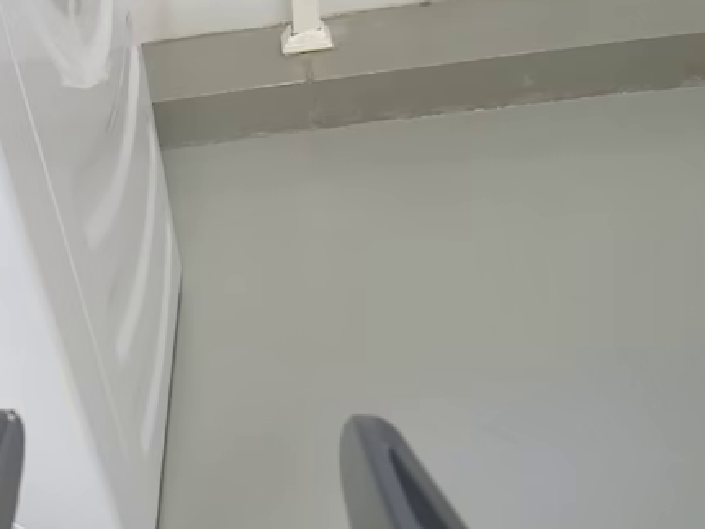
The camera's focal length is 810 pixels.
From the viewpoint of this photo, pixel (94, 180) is 18.2 in away.
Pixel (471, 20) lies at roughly 46.3 in from the camera.
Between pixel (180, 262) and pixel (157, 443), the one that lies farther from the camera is pixel (180, 262).
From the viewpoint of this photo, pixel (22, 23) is 14.0 in away.
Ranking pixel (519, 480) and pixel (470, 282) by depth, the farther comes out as pixel (470, 282).
